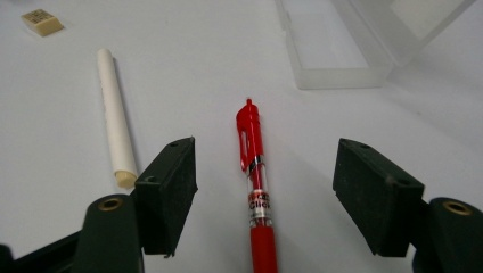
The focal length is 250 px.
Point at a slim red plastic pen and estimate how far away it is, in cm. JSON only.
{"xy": [263, 253], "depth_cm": 11.6}
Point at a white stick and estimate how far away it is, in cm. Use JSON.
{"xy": [123, 162], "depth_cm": 14.6}
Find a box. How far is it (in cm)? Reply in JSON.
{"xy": [354, 36], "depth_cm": 24.7}
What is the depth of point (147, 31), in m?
0.260
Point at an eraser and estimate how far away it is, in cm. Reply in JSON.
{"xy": [41, 21], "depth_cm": 25.3}
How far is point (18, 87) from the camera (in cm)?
20.7
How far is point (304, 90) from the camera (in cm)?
20.0
